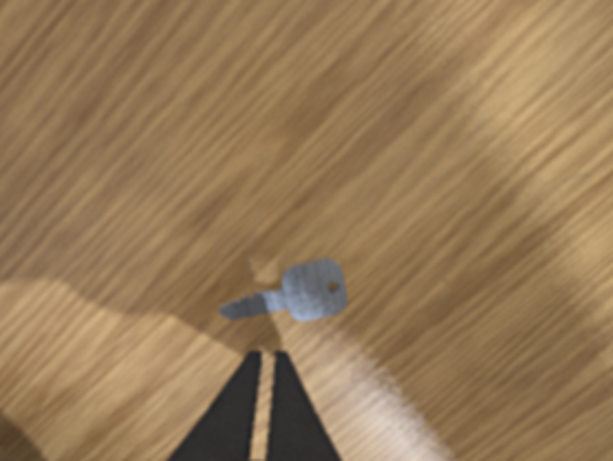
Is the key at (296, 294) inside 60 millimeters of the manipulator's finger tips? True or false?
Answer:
True
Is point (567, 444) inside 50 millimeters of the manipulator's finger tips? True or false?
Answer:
False
